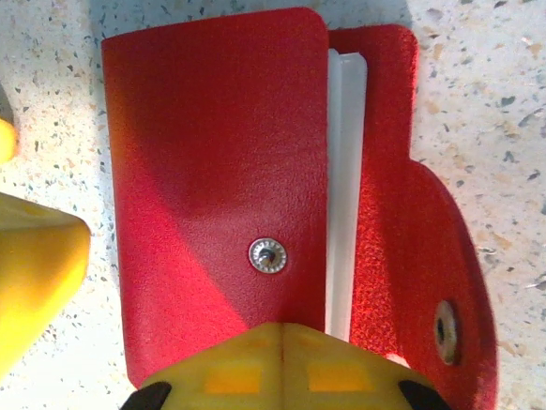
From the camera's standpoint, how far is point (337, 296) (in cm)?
8.8

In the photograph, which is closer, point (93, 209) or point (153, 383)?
point (153, 383)

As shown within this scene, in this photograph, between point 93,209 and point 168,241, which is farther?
point 93,209

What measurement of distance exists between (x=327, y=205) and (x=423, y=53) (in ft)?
0.130

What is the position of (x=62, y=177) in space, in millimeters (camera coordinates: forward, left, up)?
(138, 79, 10)

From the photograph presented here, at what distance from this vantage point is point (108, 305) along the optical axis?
14.0cm

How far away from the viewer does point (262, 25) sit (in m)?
0.076

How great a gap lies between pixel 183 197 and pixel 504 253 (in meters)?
0.076

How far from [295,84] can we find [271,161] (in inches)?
0.67

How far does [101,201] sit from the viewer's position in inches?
5.16

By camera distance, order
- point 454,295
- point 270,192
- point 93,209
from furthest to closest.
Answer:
point 93,209 → point 270,192 → point 454,295

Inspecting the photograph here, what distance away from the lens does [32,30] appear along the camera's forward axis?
0.430 feet

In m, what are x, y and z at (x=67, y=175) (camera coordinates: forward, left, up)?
(0.137, 0.077, 0.011)

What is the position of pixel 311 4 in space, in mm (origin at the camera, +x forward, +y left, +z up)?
(88, -9, 48)

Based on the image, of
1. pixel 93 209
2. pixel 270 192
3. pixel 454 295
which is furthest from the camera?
pixel 93 209

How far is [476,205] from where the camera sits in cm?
8.0

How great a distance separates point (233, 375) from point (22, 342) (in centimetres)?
3.7

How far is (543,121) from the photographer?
7.3 cm

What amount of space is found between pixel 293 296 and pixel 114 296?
8.2 cm

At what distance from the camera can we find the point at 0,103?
14.6cm

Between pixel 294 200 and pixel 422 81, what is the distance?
39mm

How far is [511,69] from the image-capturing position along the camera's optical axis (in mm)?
73
